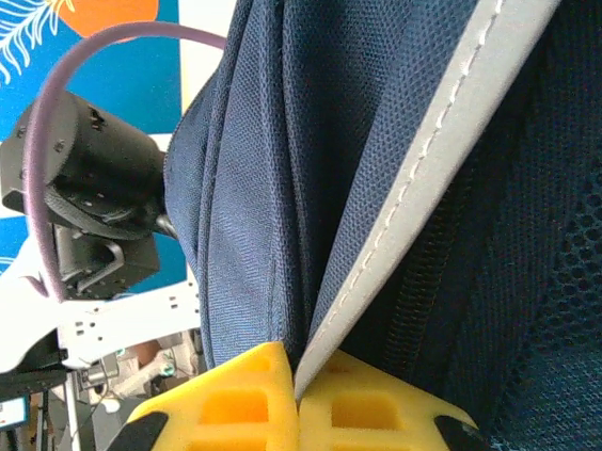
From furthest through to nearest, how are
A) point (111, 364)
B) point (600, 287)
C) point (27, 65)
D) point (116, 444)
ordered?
point (111, 364)
point (27, 65)
point (600, 287)
point (116, 444)

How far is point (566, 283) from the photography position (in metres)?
0.086

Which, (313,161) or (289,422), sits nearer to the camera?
(289,422)

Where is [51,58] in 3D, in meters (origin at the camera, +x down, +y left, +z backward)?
(-0.242, 0.359, -0.584)

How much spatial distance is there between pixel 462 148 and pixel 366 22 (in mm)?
39

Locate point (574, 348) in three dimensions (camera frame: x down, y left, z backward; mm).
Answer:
(26, -57, -88)

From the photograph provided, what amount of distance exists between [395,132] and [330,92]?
0.96 inches

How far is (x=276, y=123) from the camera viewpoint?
0.086 meters

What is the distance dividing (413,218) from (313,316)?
32 mm

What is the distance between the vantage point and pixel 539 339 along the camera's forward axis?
9.1cm

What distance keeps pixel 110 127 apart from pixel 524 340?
210mm

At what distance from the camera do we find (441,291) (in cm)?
9.2

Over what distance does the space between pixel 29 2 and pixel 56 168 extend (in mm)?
505

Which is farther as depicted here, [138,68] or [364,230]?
[138,68]

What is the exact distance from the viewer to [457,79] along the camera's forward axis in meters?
0.054

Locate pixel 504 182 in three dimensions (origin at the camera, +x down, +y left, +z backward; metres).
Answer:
(-0.009, -0.042, -0.086)

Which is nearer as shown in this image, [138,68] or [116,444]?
[116,444]

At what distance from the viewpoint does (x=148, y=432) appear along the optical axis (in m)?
0.059

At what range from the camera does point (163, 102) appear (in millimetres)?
685

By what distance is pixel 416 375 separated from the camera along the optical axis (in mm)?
97

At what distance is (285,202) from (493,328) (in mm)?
54

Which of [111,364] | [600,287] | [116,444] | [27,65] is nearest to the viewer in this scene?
[116,444]

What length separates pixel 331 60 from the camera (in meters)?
0.085
